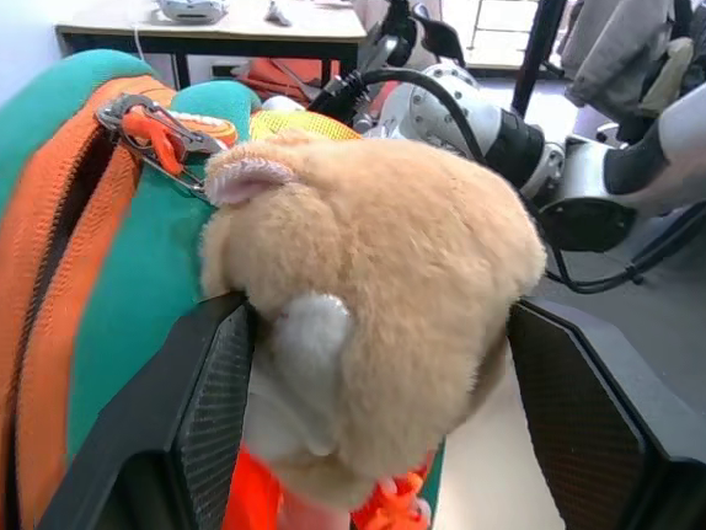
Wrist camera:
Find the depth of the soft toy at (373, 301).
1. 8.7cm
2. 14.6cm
1.
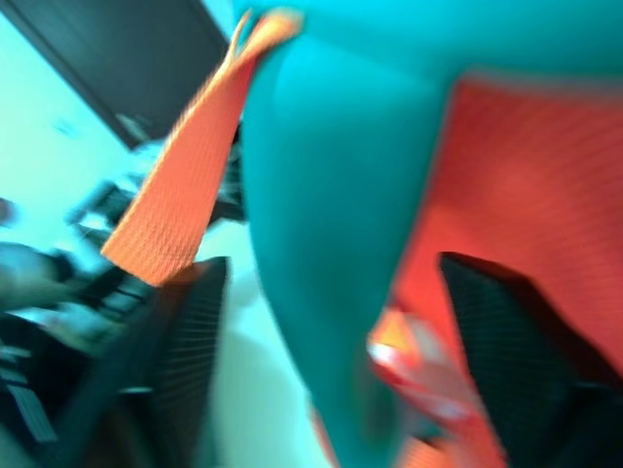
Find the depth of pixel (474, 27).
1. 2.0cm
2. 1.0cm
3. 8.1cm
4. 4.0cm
3.
